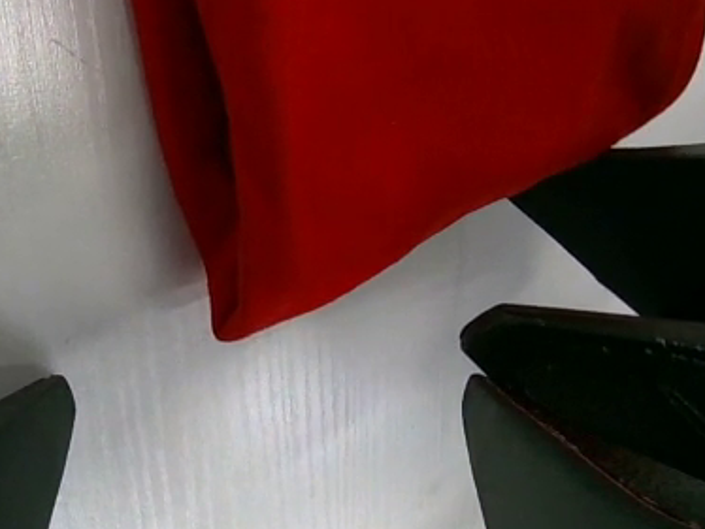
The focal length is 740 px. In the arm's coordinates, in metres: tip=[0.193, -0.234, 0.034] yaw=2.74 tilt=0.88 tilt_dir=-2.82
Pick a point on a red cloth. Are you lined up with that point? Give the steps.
Red cloth: pixel (417, 51)
Spot straight below the gripper: (175, 349)
Error right in the picture ~ 0.036 m
Error up in the picture ~ 0.064 m
Picture right, in the arm's axes = (cos(yaw), sin(yaw)) = (cos(2.74), sin(2.74)) = (-0.920, 0.391)
Picture up, in the arm's axes = (-sin(yaw), cos(yaw)) = (-0.391, -0.920)
Move = error right * picture right + error up * picture up = 0.036 * (-0.920, 0.391) + 0.064 * (-0.391, -0.920) = (-0.058, -0.045) m
New position = tip + move = (0.193, -0.234) + (-0.058, -0.045) = (0.135, -0.279) m
Length of the move = sqrt((-0.058)**2 + (-0.045)**2) = 0.073 m
Lined up (within 0.02 m)? 0.073 >= 0.02, so no
